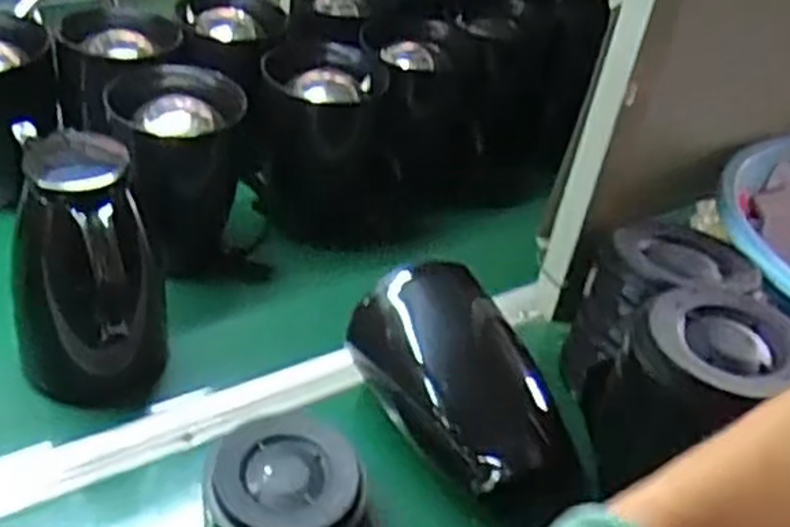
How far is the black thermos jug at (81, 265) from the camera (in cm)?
73.0
